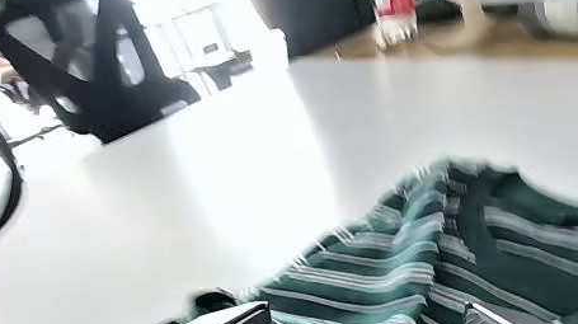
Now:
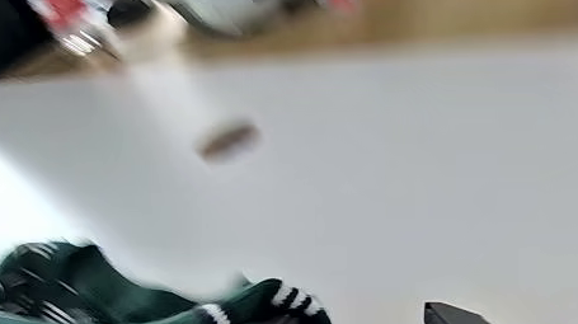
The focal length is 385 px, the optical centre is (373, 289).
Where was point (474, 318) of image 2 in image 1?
on the gripper
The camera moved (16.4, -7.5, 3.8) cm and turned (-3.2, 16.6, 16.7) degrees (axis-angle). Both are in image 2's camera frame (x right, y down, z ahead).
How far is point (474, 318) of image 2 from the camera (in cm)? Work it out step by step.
Match in image 1: it moves with the camera, so can't triangulate
Estimated depth ≈ 8.4 cm
